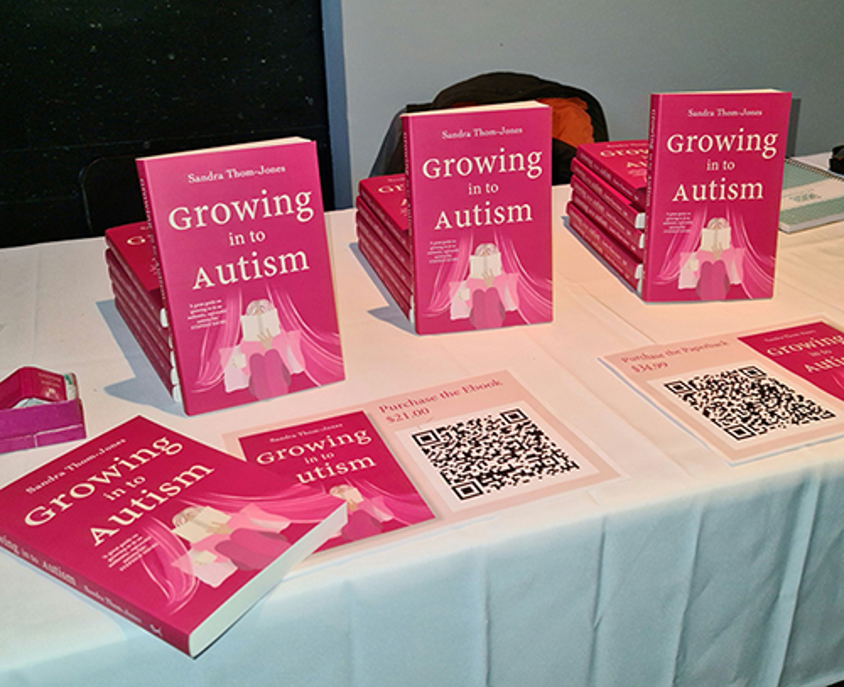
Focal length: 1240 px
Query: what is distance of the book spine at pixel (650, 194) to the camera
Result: 128.9 cm.
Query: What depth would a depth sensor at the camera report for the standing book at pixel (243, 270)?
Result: 113.4 cm.
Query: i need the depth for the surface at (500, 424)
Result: 111.0 cm.
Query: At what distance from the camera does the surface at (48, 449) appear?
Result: 109.5 cm.
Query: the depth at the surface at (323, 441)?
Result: 109.4 cm.
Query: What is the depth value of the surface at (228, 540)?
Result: 95.5 cm.
